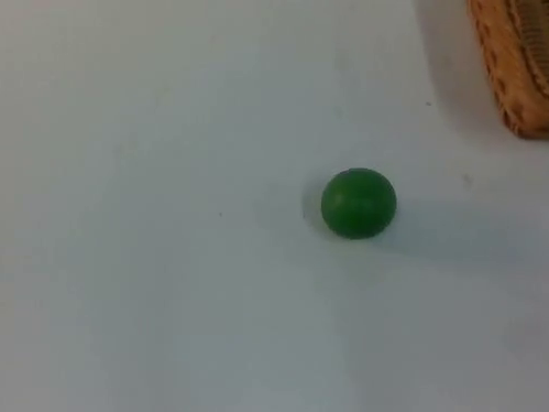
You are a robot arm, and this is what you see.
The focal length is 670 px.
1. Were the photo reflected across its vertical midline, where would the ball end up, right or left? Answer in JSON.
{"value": "left"}
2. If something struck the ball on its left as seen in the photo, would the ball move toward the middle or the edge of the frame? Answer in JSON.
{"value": "the edge"}
